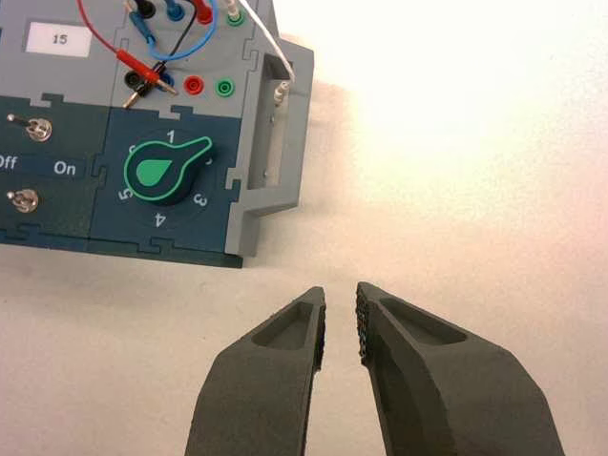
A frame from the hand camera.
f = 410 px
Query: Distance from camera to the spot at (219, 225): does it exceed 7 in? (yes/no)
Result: Yes.
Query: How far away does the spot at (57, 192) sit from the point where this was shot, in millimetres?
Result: About 304 mm.
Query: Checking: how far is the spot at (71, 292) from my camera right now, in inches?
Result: About 15.2 in.
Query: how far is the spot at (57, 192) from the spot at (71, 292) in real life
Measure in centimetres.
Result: About 12.5 cm.
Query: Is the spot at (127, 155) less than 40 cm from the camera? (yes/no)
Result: Yes.
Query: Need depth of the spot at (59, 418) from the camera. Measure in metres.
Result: About 0.374 m.
